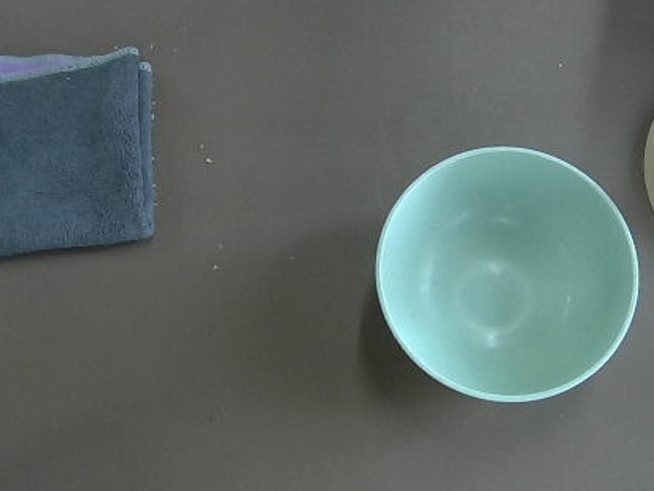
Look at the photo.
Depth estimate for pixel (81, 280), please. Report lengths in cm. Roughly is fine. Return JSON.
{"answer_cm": 45}
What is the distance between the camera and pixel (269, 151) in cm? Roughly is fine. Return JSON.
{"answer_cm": 46}
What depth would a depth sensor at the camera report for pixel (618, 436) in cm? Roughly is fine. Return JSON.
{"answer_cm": 40}
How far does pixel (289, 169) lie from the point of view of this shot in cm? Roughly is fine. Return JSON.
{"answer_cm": 46}
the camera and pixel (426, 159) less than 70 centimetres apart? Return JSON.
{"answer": true}
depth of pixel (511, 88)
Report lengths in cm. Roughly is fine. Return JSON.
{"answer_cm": 46}
